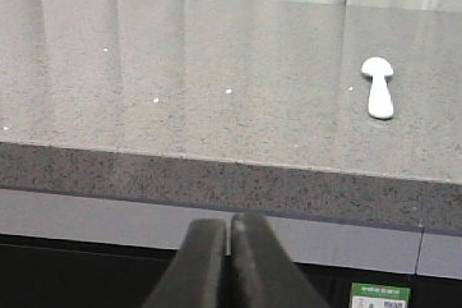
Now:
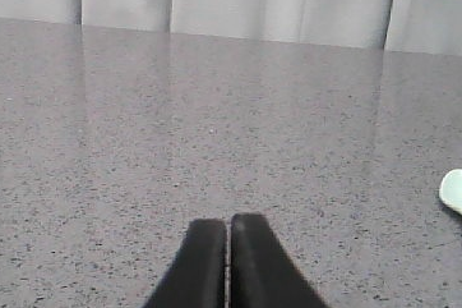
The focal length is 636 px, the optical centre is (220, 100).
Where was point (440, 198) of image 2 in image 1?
[361, 71]
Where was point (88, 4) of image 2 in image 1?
out of view
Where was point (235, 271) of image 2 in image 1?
on the gripper
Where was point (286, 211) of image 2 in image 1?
[267, 77]
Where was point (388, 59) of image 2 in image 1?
[347, 10]
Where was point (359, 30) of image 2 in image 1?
out of view
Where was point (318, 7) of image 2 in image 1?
out of view
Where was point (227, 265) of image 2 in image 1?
on the gripper
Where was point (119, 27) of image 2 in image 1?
out of view
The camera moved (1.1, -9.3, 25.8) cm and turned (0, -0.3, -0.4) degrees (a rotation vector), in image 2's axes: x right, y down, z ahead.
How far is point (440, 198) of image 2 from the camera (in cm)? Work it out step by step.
In image 1: (361, 71)
Lens distortion: small
With the camera's turn undone = (361, 71) rotated by (0, 0.3, 0.4) degrees = (365, 72)
Shift in y = 72 − 198 = -126 px
Pixels from centre = 72 − 100 = -28 px
Depth = (focal length × move down − pixels from centre × move ahead) ÷ shift = (636 × (-9.3) − (-28) × 25.8) ÷ (-126) = (-5914.8 − (-722.4)) ÷ (-126) = -5192.4 ÷ (-126) = 41.2 cm
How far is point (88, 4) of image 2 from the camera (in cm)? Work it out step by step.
In image 1: out of view, so can't triangulate
Depth ≈ 81.8 cm
